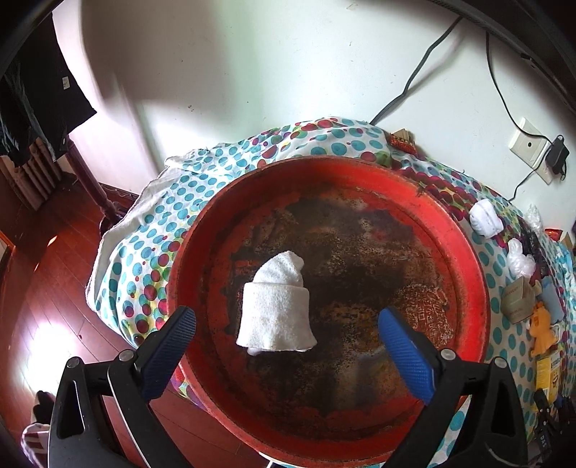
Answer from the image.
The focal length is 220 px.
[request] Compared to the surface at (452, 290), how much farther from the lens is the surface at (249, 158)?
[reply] 22.7 centimetres.
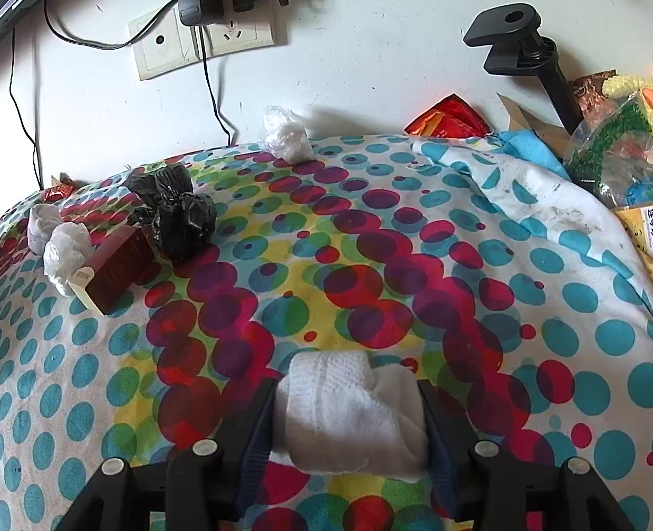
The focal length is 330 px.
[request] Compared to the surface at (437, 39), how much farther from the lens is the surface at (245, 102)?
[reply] 6.7 centimetres.
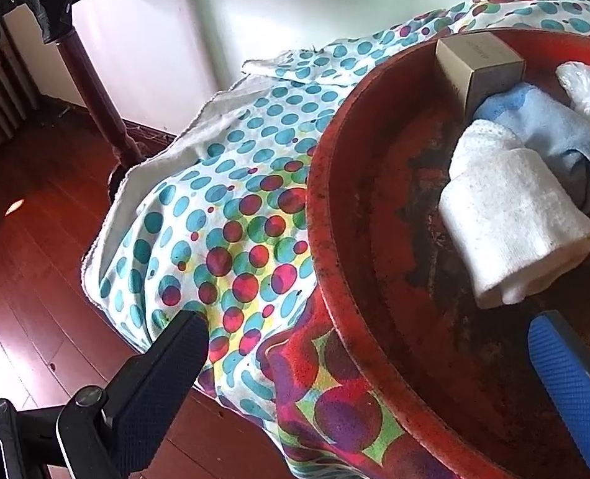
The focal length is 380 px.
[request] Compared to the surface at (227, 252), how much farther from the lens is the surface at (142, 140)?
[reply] 86.2 centimetres.
